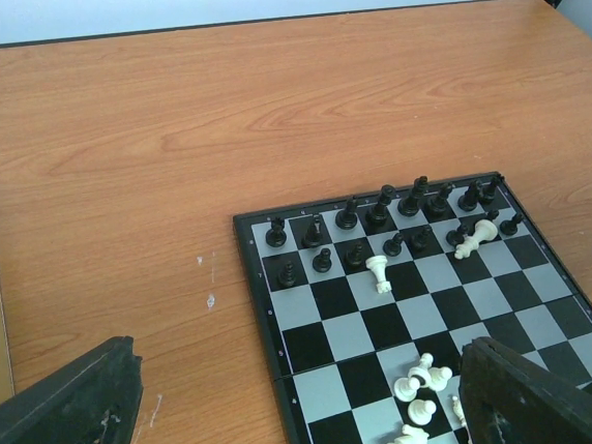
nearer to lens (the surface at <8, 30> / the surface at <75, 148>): surface at <75, 148>
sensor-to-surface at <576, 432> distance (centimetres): 6
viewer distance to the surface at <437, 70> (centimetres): 54
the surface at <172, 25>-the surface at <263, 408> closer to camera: surface at <263, 408>
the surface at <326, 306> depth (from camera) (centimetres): 32
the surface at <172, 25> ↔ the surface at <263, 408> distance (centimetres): 51
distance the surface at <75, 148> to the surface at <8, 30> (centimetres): 23
